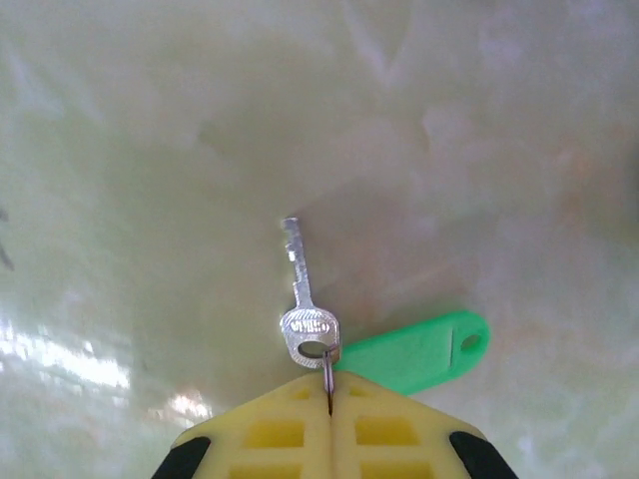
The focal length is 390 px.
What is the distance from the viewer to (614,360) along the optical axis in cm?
12.3

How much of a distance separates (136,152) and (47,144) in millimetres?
16

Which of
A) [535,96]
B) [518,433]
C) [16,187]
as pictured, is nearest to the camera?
[16,187]

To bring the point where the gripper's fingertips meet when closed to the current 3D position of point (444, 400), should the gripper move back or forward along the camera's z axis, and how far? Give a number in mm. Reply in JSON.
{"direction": "forward", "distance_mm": 18}

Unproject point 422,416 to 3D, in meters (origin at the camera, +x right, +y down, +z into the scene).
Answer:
(0.018, 0.032, 0.069)

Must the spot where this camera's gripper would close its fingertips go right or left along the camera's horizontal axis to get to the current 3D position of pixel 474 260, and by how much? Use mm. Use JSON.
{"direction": "right", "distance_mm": 38}

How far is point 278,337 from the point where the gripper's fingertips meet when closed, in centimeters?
1.8

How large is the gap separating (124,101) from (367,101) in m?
0.049

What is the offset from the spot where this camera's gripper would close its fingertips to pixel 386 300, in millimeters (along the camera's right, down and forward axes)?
(15, -21, 5)

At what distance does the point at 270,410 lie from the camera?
0.240ft

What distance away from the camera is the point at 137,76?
7.3cm

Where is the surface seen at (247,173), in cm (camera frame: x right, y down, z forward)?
(-1.6, -1.4, 8.2)

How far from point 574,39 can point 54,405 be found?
5.79 inches

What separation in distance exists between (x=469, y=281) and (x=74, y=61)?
0.329 feet

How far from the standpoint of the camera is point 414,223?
0.310ft

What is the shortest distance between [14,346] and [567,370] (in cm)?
14.7

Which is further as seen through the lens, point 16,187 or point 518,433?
point 518,433

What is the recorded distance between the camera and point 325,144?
8.5 cm

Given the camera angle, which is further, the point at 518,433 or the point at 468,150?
the point at 518,433

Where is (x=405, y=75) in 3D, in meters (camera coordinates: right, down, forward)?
(0.018, -0.036, 0.085)

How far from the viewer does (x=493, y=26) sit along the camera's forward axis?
0.284 ft

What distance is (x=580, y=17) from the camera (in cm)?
9.1

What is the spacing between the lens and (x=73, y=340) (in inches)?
3.27

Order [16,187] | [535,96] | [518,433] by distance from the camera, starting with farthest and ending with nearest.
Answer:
[518,433], [535,96], [16,187]

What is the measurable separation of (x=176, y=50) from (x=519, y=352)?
0.384 feet

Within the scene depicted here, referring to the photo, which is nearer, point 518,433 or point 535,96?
point 535,96

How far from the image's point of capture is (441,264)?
3.91 inches
